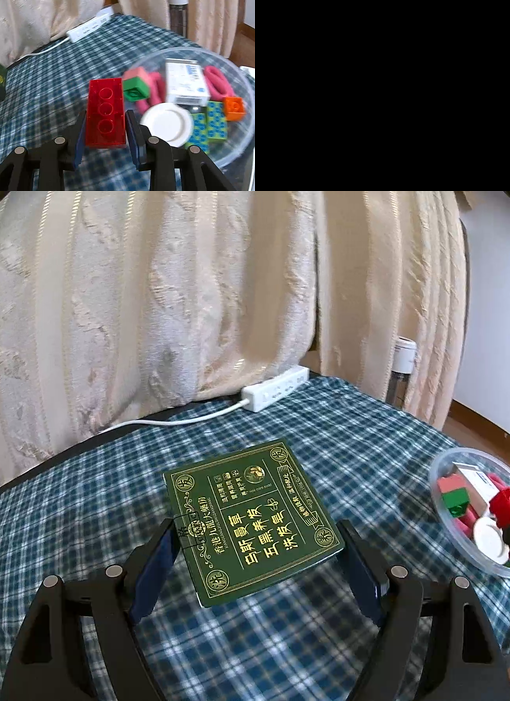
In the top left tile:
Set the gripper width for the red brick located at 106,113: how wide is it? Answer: ~3.3 centimetres
